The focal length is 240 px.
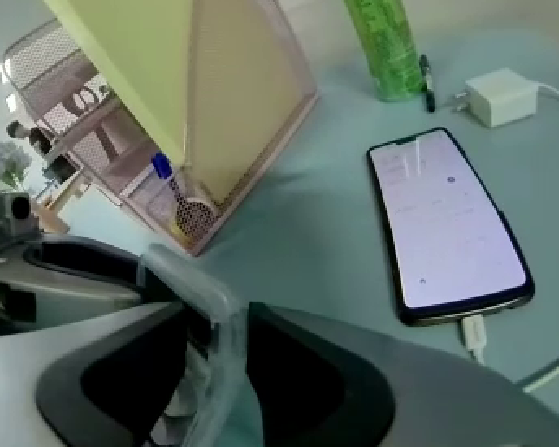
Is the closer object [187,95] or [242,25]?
[187,95]

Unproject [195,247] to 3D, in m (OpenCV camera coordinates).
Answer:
(-0.084, 0.027, 0.240)

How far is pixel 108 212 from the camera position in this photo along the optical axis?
463 millimetres

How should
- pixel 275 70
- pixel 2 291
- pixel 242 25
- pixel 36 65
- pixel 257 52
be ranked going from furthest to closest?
1. pixel 275 70
2. pixel 257 52
3. pixel 242 25
4. pixel 36 65
5. pixel 2 291

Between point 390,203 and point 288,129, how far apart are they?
0.629 feet

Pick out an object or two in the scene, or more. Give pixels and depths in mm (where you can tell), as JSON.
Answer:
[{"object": "yellow folder", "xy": [137, 23], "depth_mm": 144}, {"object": "white charger", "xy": [499, 96]}, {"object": "green can", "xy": [382, 30], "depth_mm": 200}, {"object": "phone", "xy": [446, 228], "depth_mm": 150}, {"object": "calculator", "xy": [194, 428]}]

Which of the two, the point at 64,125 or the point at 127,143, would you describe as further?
the point at 127,143

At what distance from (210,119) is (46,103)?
17.9 cm

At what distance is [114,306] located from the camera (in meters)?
0.104

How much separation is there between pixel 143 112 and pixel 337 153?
0.201 meters

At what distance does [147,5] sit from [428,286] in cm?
30.4

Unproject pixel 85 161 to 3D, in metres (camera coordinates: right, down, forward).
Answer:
(-0.204, -0.061, 0.200)

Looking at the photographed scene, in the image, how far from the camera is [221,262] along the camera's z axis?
0.223 m

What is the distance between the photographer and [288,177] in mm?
264

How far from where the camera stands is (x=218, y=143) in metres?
0.246

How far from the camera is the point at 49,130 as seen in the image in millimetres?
164

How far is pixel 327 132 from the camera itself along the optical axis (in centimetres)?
28.8

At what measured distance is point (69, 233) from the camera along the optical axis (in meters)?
0.501
